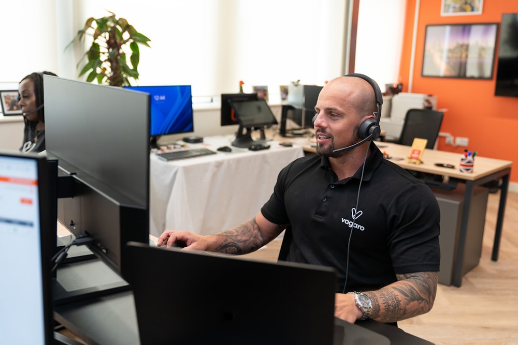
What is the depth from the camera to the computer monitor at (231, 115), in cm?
379.7
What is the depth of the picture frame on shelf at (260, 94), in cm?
471.5
